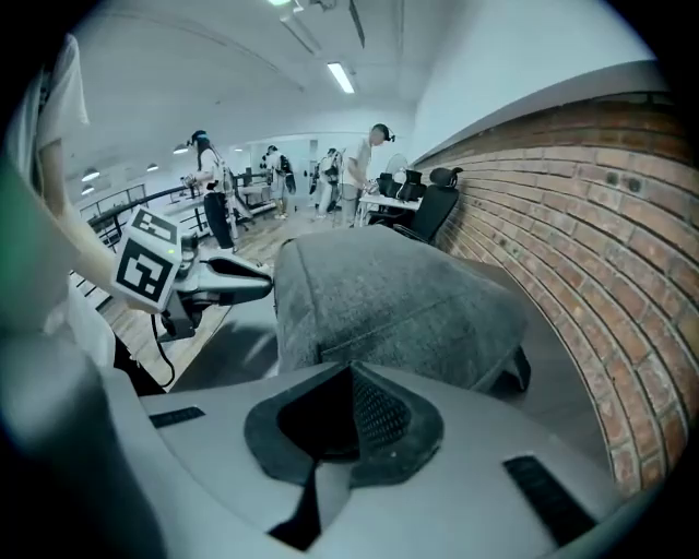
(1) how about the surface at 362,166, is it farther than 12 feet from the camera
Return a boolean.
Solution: false
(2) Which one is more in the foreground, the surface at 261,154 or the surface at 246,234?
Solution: the surface at 246,234
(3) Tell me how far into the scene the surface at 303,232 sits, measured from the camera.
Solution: 9.1 feet
